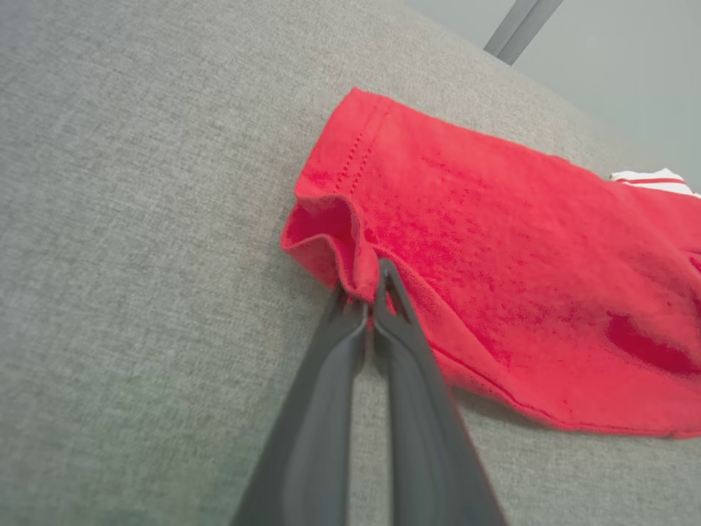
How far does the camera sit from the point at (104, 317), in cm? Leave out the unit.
10
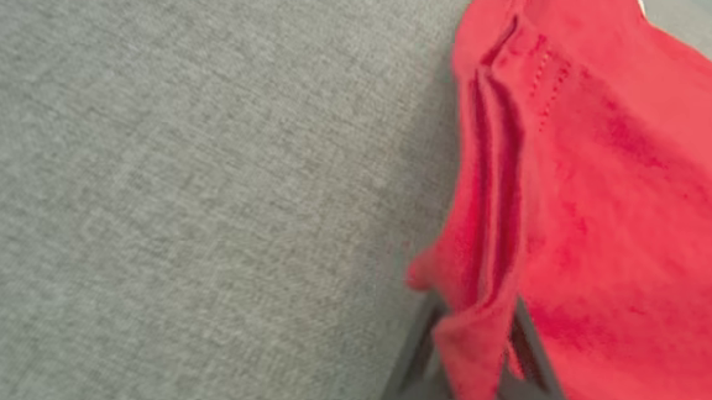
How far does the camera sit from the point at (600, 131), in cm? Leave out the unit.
17
